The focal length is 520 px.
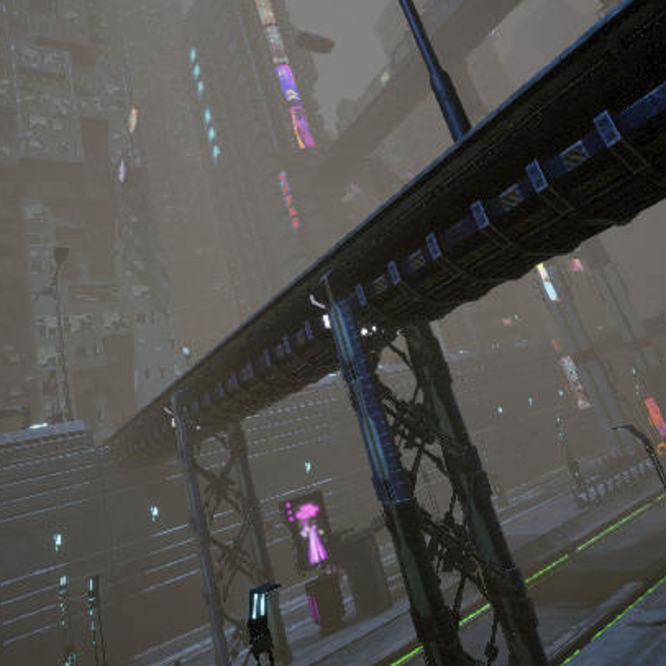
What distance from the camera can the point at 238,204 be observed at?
74.3 meters

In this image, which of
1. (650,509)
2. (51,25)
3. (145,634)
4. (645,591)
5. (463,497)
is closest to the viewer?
(463,497)

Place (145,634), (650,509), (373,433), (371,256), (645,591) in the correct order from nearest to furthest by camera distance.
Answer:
(371,256) → (373,433) → (645,591) → (145,634) → (650,509)

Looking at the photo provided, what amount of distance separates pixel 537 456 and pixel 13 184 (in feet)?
199

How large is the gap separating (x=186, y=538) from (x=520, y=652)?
26717 mm

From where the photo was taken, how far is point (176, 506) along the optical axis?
36311 mm

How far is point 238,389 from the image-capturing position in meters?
19.4

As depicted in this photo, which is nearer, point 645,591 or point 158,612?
point 645,591

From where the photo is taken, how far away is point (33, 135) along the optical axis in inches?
1973

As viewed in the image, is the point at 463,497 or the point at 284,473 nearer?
the point at 463,497

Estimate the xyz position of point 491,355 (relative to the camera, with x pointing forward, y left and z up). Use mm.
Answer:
(60007, -17670, -2143)

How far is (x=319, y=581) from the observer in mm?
26379

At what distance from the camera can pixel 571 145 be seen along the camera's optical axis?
8.65 meters

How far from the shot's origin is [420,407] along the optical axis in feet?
46.3

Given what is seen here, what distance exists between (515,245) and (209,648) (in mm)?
28295

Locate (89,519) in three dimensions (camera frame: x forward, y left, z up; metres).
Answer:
(33.27, 14.97, -11.19)

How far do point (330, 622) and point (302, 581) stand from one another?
46.2ft

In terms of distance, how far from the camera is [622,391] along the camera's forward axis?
71323mm

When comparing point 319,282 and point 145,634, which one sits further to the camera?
point 145,634

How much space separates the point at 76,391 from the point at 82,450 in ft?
56.8

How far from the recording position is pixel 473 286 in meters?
12.4

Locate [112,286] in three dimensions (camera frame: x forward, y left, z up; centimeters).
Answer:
(5345, 2286, 503)

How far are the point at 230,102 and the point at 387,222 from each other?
2794 inches
